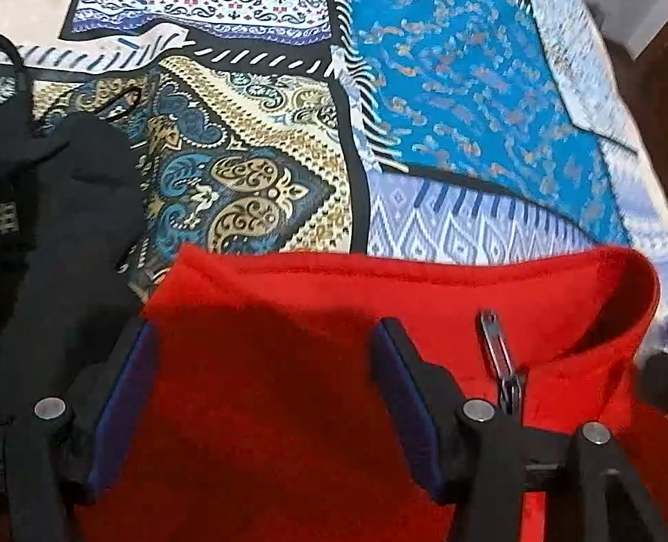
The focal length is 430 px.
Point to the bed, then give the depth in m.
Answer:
(438,84), 0.241 m

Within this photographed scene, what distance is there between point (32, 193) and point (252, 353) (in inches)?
3.82

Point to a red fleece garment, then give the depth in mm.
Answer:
(300, 431), 111 mm

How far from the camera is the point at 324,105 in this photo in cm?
17.9

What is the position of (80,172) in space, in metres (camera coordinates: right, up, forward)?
(-0.092, 0.035, 0.133)

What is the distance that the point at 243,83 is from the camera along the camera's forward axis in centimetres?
18.0

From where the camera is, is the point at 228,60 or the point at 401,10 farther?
the point at 401,10

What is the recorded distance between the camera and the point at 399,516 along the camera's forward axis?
11.1 centimetres

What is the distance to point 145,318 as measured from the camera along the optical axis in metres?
0.101

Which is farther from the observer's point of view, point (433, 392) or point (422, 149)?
point (422, 149)

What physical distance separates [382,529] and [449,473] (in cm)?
5.5

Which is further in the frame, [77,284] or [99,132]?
[99,132]

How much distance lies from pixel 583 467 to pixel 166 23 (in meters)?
0.258

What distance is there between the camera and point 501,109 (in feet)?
0.837

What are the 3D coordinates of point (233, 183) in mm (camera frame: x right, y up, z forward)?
(-35, 31, 144)

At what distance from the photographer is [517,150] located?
234 millimetres

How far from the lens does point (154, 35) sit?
18.8 centimetres

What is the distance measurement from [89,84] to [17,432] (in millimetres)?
173

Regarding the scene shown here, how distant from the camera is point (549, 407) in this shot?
131 mm
